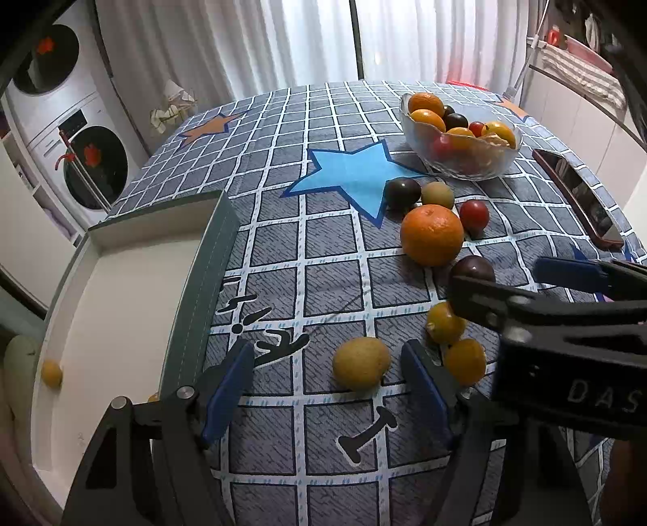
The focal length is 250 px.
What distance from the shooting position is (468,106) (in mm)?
198

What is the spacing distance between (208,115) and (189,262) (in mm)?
447

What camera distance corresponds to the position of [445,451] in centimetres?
8.9

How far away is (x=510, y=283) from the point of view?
0.430 ft

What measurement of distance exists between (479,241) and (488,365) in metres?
0.088

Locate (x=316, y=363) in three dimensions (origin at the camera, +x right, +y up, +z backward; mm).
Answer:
(-5, -45, -123)

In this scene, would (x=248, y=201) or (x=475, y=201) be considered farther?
(x=248, y=201)

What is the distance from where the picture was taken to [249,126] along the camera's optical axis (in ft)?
1.053

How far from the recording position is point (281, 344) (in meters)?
0.131

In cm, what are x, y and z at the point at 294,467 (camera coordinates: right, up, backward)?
(-1.5, -9.2, -9.4)

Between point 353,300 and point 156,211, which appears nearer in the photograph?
point 353,300

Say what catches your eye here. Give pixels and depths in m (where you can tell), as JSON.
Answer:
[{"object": "large orange", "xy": [432, 235], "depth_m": 0.127}, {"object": "open box", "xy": [121, 308], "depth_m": 0.158}, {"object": "red tomato", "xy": [474, 214], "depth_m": 0.147}, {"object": "phone", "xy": [578, 194]}, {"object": "glass bowl", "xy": [477, 166]}, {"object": "dark fruit", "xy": [403, 194], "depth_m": 0.163}]

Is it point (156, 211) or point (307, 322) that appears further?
point (156, 211)

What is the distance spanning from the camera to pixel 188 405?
0.065 m

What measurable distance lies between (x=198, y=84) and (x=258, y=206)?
62.40 inches

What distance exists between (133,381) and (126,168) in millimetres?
1568

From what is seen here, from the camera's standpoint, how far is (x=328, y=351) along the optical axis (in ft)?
0.415

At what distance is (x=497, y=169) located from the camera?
16.6cm
